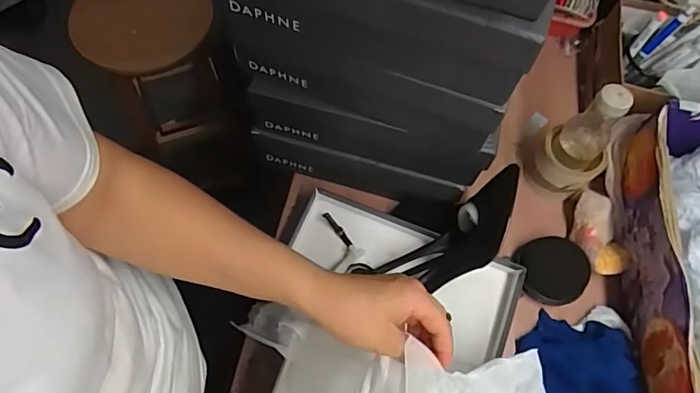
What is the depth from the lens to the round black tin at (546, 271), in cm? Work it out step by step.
Edge pixels: (510, 260), (589, 260)
Physical span parallel to the image plane: about 10.7 cm
Span in pixels = 589 - 510 = 79 px
Focal length: about 480 px
Distance = focal length * physical span / span in pixels = 480 * 10.7 / 79 = 65.0 cm
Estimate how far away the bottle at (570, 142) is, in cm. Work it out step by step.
Edge pixels: (523, 166), (632, 103)
Physical span parallel to the image plane: about 17.3 cm
Span in pixels = sqrt((632 - 523)^2 + (166 - 103)^2) = 126 px
Distance = focal length * physical span / span in pixels = 480 * 17.3 / 126 = 65.9 cm
